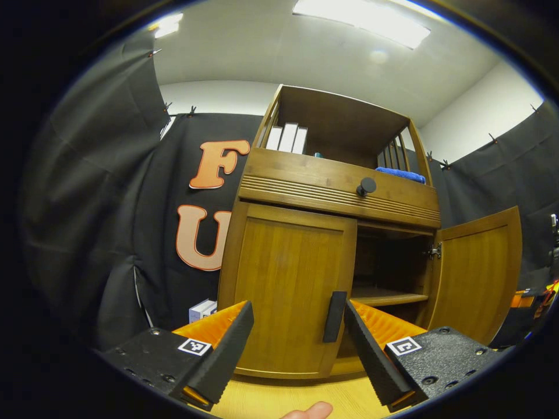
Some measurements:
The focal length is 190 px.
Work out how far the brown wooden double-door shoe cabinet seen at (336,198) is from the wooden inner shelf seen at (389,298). 34.2 centimetres
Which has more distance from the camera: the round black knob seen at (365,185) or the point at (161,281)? The point at (161,281)
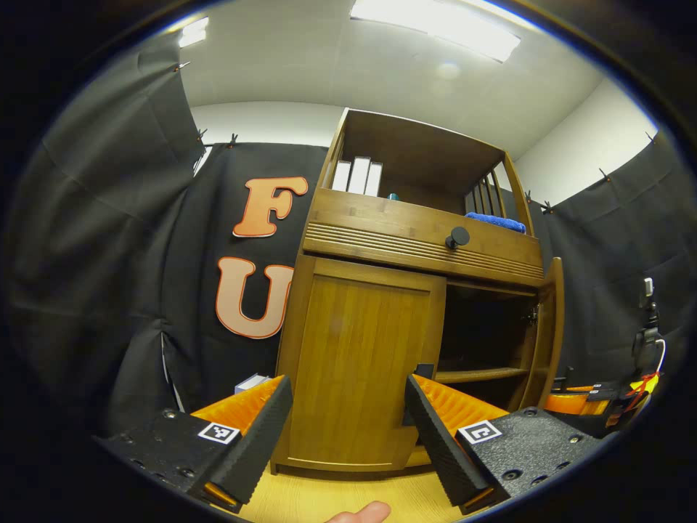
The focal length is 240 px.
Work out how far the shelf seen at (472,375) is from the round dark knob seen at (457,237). 31.4 centimetres
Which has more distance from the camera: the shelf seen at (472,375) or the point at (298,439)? The shelf seen at (472,375)
